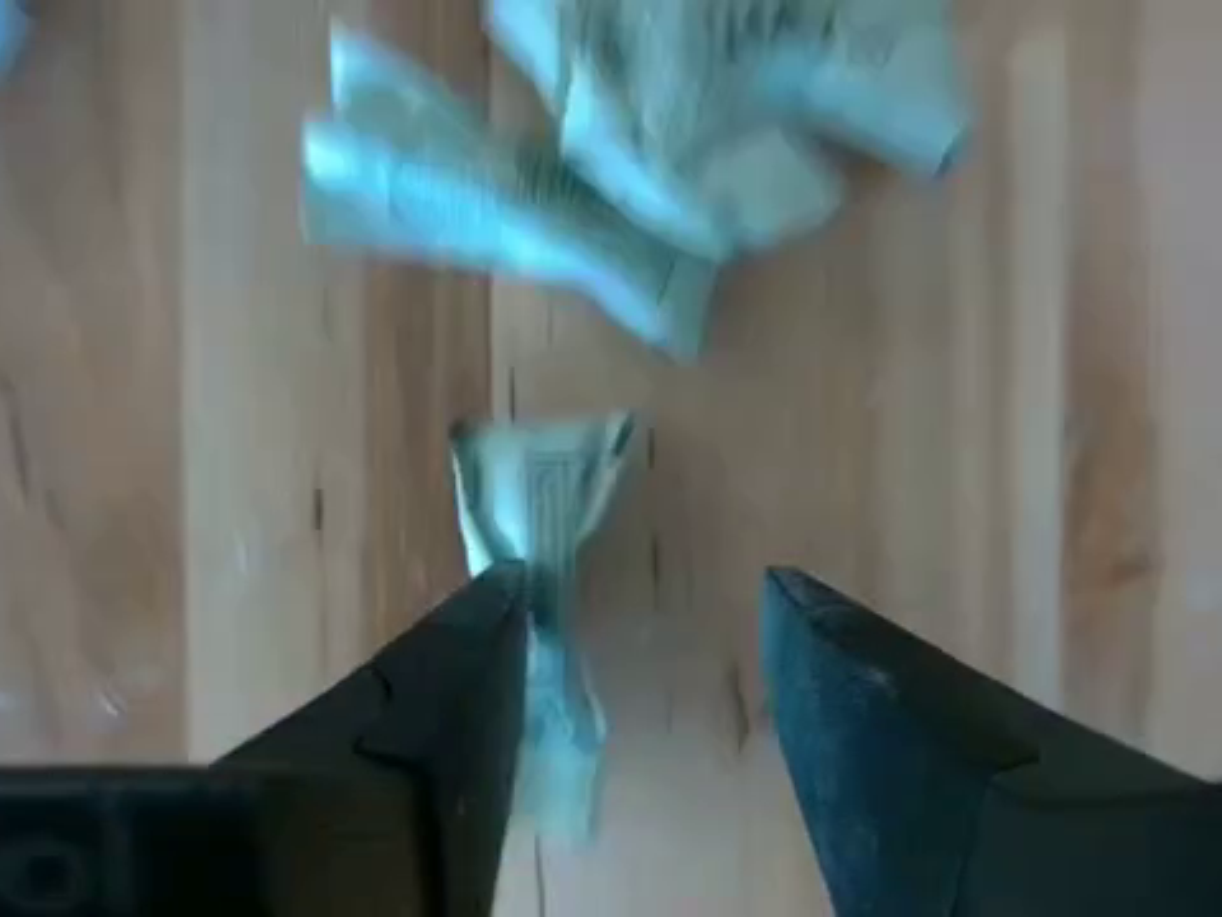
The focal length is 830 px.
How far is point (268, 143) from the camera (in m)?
0.118
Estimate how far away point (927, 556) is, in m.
0.126
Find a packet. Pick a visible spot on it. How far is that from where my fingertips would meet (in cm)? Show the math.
Where the fingertips would meet: pixel (657, 611), depth ≈ 11.0 cm
Packet: pixel (538, 469), depth ≈ 11.1 cm
Forward = object depth - fingertip depth = 11.1 - 11.0 = 0.1 cm
Right of the fingertips ≈ -1.6 cm
Down from the fingertips ≈ -1.9 cm
Distance = √(forward² + right² + down²) = √(0.1² + (-1.6)² + (-1.9)²) = 2.5 cm
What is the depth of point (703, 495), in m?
0.123
